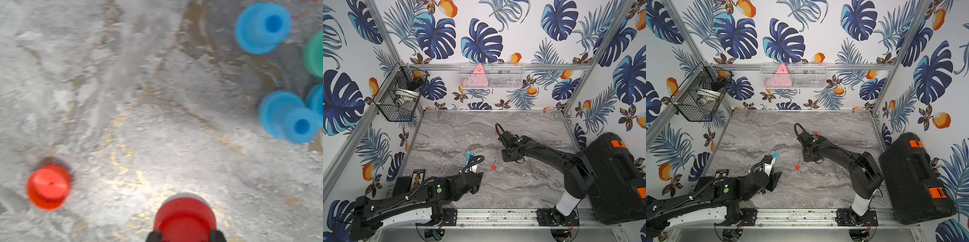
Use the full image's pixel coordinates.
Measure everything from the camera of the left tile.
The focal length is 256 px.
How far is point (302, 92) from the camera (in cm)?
16.0
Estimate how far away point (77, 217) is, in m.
0.17
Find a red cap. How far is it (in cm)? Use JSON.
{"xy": [49, 187], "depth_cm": 16.7}
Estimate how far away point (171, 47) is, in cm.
15.6
